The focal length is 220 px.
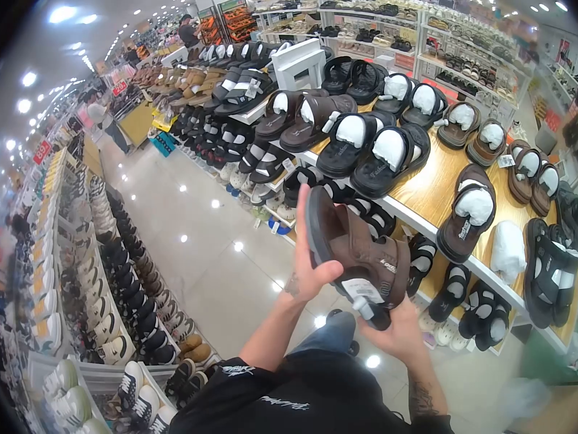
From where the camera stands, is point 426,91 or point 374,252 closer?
point 374,252

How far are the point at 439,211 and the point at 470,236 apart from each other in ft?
0.30

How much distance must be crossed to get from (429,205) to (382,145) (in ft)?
0.54

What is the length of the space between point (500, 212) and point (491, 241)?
9.4 centimetres

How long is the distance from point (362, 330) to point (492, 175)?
530 millimetres

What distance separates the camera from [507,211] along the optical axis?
1.137 feet

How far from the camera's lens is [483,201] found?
0.29 m

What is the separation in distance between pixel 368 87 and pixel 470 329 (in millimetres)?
873

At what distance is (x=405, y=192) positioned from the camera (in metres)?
0.45

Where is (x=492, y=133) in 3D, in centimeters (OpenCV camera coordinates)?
(54.0, -24.0, 37.7)

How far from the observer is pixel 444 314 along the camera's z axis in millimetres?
568

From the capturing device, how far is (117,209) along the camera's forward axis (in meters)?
2.03

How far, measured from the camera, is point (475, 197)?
0.30 meters

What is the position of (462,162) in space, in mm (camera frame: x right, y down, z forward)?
(451, -153, 444)

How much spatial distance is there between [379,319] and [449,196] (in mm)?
330

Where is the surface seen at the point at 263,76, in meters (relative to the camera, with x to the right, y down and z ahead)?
(-0.086, -0.448, 0.608)

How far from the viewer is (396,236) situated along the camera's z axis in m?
0.75

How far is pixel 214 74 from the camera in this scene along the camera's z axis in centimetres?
71.4

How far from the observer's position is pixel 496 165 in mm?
409
